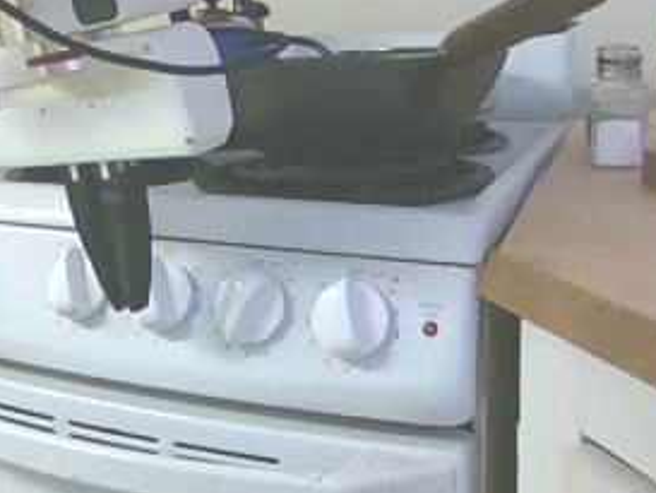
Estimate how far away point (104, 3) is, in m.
0.527
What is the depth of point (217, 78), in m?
0.544
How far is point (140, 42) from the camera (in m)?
0.526
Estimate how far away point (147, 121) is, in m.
0.546
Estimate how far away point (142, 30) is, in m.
0.528
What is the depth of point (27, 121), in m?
0.615
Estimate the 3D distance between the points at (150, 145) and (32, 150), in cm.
10.4
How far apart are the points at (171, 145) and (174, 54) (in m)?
0.053
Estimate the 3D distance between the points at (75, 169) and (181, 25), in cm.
12.5
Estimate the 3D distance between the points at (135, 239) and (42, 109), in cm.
10.1
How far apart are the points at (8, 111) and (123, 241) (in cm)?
11.7
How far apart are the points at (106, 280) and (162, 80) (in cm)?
15.5
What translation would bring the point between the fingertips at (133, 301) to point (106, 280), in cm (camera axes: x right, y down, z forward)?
-1.7, -1.5, -0.5
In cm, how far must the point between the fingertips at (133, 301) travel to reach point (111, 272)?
2.6
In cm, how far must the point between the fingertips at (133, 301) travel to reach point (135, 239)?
4.5
